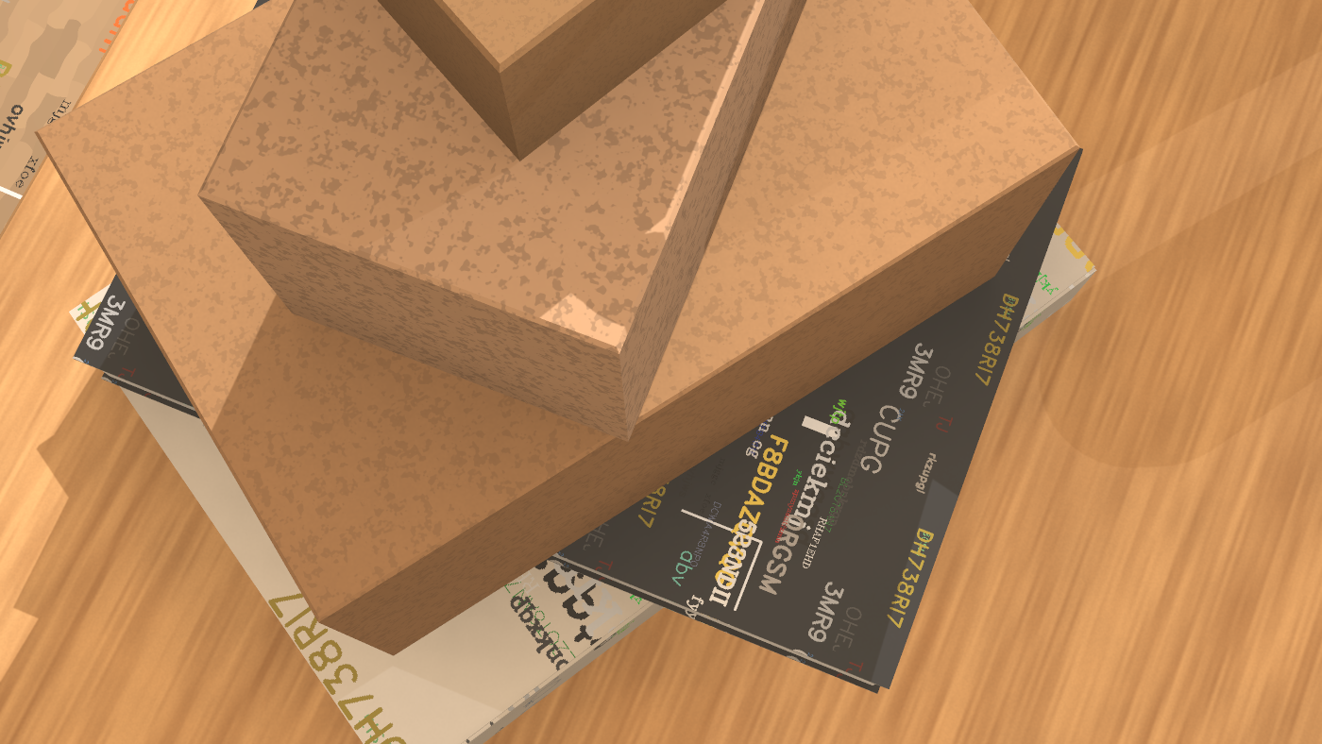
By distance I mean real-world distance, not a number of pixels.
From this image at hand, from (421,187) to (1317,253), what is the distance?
332 millimetres

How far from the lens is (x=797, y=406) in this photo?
41.5cm

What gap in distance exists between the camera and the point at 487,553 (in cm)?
35.1

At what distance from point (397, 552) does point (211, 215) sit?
0.276 feet

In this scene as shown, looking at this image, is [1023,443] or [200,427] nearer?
[200,427]

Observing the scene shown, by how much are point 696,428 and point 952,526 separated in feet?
0.424

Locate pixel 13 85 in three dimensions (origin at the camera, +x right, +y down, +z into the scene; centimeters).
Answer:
(-53.0, -23.5, 126.8)

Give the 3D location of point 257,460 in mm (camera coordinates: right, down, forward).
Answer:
(-83, 18, 318)

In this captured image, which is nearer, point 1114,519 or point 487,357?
point 487,357

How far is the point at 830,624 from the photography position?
0.401 metres

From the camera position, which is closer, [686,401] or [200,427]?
[686,401]

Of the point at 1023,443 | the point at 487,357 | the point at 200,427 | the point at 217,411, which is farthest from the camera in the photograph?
the point at 1023,443

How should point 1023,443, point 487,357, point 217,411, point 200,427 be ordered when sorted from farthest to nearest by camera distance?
point 1023,443, point 200,427, point 217,411, point 487,357

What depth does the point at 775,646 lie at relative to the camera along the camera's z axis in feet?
1.381

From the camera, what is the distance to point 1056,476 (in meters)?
0.465

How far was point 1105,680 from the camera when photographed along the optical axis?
0.450m

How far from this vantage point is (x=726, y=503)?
0.408 metres

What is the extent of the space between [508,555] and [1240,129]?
0.281 meters

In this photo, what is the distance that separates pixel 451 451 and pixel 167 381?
5.26 inches

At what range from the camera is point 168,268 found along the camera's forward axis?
32.9 centimetres

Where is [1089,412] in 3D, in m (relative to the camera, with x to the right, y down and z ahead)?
(0.130, 0.012, 0.470)

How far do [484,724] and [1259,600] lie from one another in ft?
0.749

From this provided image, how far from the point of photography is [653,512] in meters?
0.408
